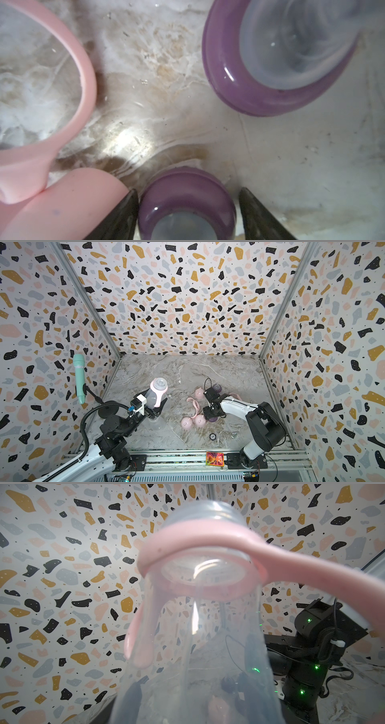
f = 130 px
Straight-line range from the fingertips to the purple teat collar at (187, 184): 2.3 centimeters.
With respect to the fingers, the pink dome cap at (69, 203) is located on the left.
